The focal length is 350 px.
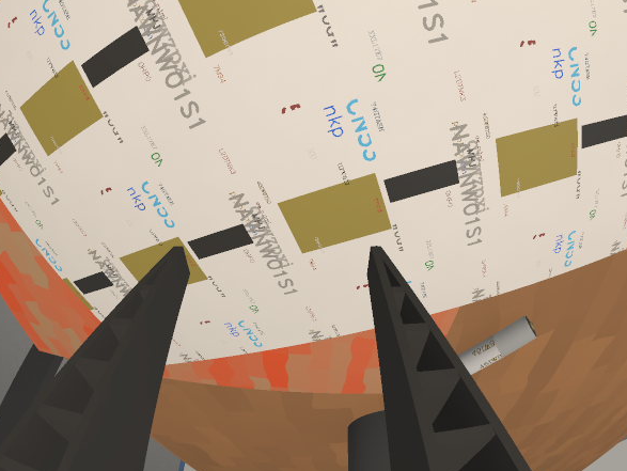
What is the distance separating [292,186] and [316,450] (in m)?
0.266

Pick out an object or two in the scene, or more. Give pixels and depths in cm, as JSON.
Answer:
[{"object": "battery", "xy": [498, 345], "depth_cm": 16.7}]

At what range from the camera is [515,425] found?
0.873 ft

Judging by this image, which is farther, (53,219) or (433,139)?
(53,219)

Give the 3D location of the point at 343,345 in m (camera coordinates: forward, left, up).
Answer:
(0.181, -0.016, -0.058)

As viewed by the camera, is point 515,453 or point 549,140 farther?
point 549,140

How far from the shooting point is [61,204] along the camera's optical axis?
13.2 centimetres

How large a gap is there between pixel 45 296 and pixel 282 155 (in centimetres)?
17.5

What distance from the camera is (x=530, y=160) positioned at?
0.115 meters

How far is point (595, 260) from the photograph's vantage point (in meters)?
0.143

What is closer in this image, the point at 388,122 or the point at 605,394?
the point at 388,122

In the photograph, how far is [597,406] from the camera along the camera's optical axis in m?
0.265

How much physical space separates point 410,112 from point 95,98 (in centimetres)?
11.1

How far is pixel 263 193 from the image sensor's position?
0.128 meters

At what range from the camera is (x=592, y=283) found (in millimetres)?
154

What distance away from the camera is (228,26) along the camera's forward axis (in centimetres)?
9.3

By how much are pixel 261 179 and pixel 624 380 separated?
1.255 ft

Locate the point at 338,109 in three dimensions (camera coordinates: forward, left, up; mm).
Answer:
(109, -8, 40)
